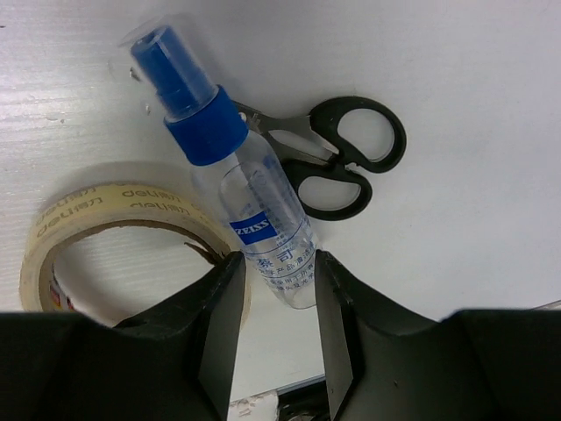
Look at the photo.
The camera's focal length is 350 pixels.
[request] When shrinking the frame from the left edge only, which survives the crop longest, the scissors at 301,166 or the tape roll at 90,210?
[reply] the scissors
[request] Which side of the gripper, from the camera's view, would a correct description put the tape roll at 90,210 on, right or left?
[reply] left
